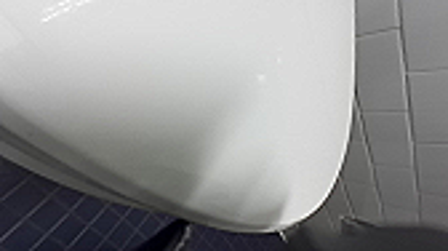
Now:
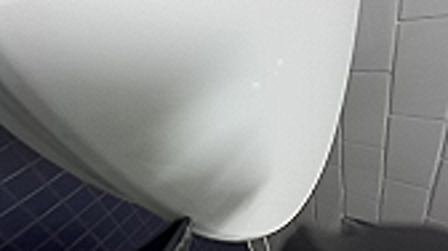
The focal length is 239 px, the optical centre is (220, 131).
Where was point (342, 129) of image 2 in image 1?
[358, 102]
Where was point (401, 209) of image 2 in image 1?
[440, 172]
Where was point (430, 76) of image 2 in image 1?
[444, 21]
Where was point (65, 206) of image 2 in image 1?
[93, 232]
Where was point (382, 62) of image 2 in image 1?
[388, 21]
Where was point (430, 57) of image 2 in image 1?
[441, 0]
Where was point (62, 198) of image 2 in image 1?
[89, 224]
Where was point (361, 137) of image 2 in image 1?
[380, 104]
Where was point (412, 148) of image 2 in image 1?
[438, 104]
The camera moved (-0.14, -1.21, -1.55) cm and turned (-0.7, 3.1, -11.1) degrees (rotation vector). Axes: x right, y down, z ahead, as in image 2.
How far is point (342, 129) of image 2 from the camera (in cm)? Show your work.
In image 1: (358, 102)
Lens distortion: small
With the camera's turn undone = (358, 102) rotated by (0.7, -3.1, 11.1) degrees = (345, 125)
Shift in y = 125 − 129 = -4 px, too small to triangulate
Estimated depth ≈ 50.2 cm
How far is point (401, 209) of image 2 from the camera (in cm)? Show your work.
In image 1: (440, 172)
Lens distortion: small
With the camera's turn undone = (440, 172) rotated by (0.7, -3.1, 11.1) degrees = (406, 206)
Shift in x = 406 − 401 = 5 px, too small to triangulate
Estimated depth ≈ 51.5 cm
